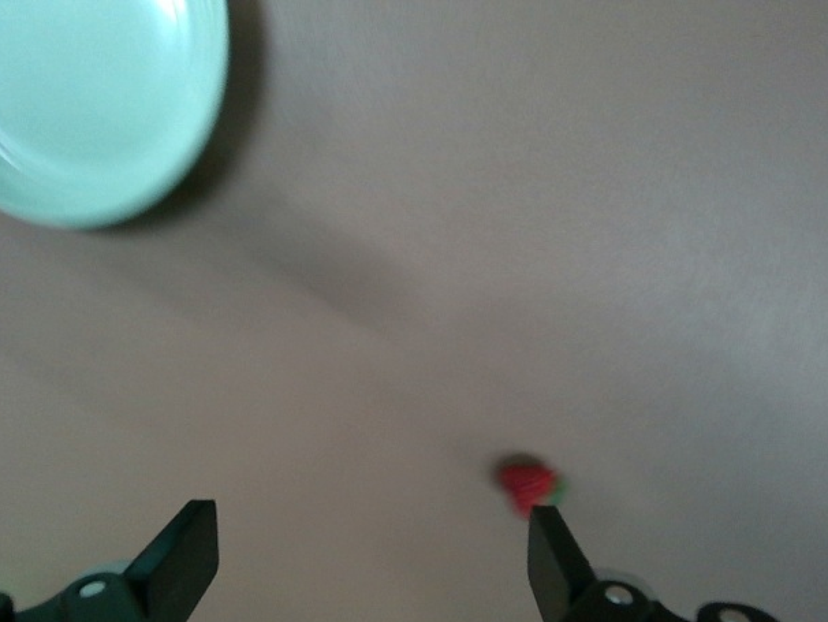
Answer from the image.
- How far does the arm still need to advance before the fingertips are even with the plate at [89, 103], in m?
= 0.135
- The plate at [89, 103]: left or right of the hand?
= left
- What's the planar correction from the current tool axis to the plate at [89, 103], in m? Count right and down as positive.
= (-0.162, -0.176)
